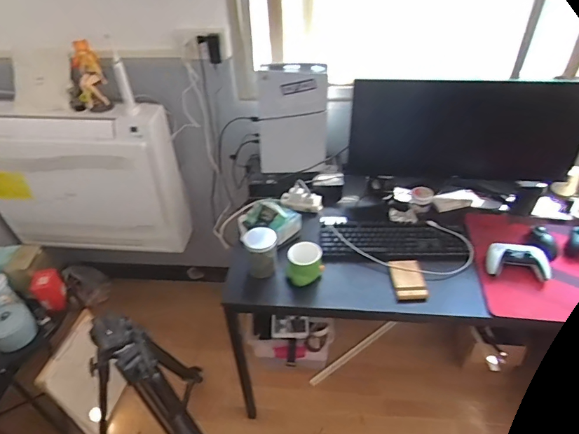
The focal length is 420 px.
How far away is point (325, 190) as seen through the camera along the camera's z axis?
1.441m

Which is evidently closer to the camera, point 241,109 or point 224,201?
point 241,109

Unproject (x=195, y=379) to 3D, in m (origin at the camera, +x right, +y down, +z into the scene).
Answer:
(-0.380, 0.660, 1.703)

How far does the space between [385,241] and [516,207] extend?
19.51 inches

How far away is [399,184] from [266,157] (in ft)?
1.585

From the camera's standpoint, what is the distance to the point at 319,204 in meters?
1.428

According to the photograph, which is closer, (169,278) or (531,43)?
(531,43)

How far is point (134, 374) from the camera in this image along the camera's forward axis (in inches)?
42.13

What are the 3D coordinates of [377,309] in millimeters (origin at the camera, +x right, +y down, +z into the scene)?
(233, 246, 1112)

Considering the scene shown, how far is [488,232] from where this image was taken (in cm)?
131.7

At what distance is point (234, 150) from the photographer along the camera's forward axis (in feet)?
4.995

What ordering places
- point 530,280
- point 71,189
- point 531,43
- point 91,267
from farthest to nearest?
point 91,267, point 71,189, point 531,43, point 530,280

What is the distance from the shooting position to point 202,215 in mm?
1829

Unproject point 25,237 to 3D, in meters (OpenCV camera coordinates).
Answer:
(-1.090, 0.085, 1.730)

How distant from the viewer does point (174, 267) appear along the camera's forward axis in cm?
214.8

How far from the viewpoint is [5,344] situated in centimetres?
132.9

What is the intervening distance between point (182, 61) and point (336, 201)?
2.226ft

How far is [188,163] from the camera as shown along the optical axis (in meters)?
1.626

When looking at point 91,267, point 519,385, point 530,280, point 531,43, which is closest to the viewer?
point 530,280

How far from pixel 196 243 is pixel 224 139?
0.655 metres

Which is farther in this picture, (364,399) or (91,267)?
(91,267)

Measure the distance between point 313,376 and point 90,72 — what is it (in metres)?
1.404

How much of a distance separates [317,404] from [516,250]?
3.245ft
